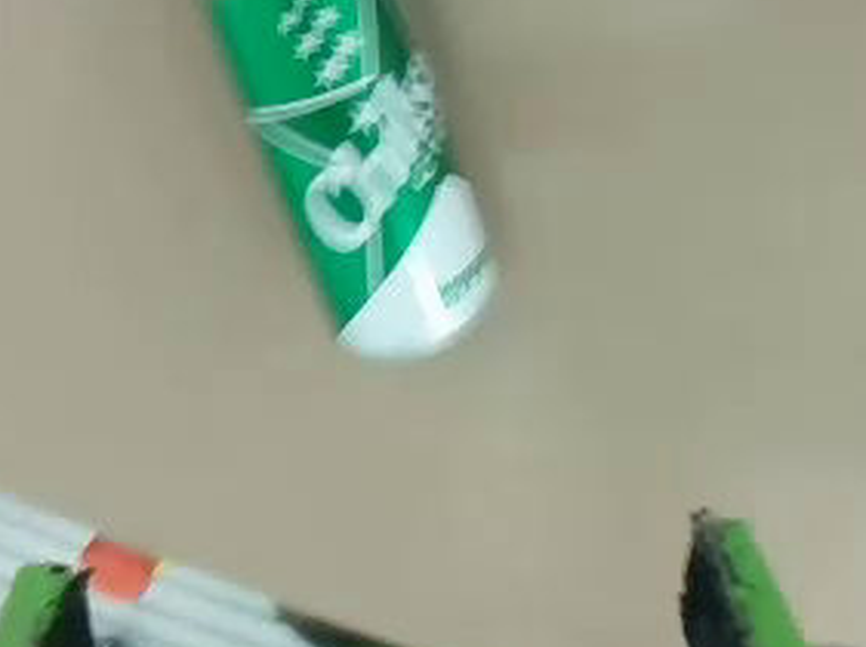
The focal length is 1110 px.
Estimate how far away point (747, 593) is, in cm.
11.7
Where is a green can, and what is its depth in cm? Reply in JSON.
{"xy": [343, 161], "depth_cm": 29.2}
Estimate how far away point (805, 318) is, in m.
0.34
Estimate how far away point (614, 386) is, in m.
0.37
